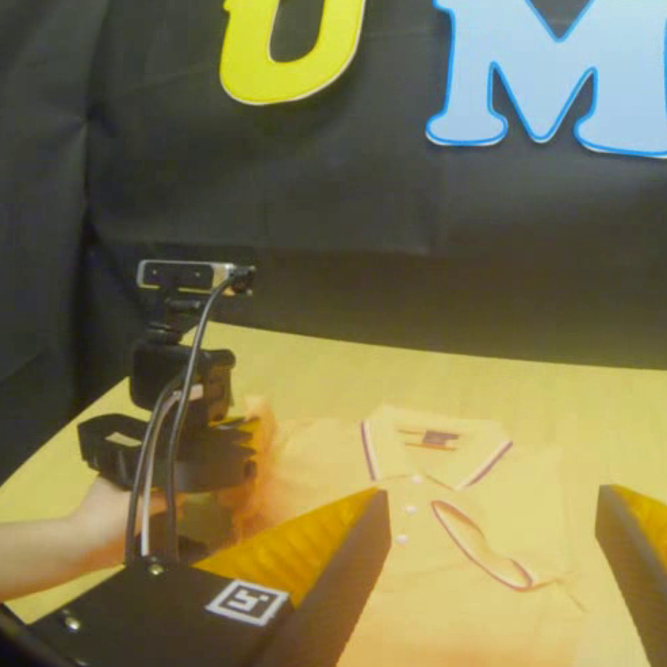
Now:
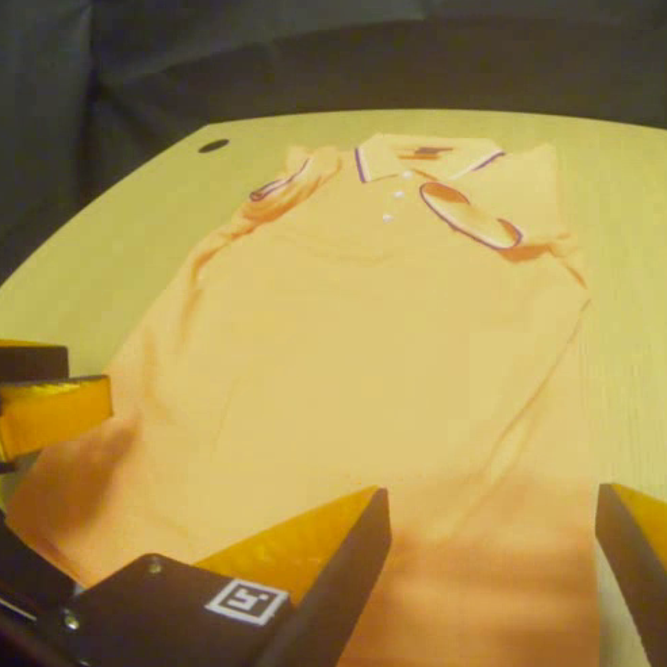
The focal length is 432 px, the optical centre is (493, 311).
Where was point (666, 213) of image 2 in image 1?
hidden
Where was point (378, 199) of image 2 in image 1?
[390, 513]
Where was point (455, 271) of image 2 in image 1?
[471, 614]
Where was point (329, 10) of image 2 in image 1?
[329, 225]
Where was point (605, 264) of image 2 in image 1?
[604, 594]
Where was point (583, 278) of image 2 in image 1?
[584, 613]
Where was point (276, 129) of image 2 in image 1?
[276, 355]
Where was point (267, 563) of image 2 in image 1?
on the gripper
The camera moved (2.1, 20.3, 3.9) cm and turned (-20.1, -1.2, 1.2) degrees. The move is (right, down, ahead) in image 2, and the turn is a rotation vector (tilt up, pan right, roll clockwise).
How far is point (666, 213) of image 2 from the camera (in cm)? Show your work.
Same point in image 1: hidden, so can't triangulate
Depth ≈ 39.6 cm
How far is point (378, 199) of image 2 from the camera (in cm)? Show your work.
Same point in image 1: (390, 513)
Lens distortion: too large to triangulate
Depth ≈ 38.5 cm
